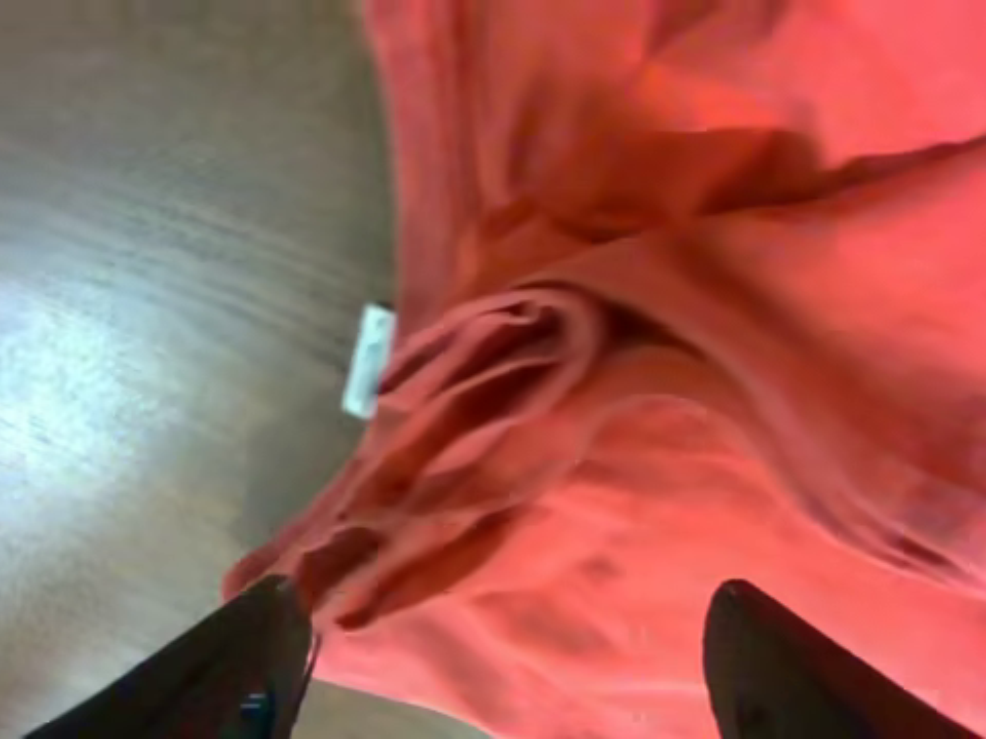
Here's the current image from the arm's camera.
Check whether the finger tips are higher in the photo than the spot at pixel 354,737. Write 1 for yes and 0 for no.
1.

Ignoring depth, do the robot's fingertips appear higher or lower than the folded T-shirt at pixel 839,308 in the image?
Lower.

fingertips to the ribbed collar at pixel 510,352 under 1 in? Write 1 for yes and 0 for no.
0

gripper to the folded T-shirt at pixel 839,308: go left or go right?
Right.

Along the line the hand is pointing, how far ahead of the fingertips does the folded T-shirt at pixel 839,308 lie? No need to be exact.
6 cm.

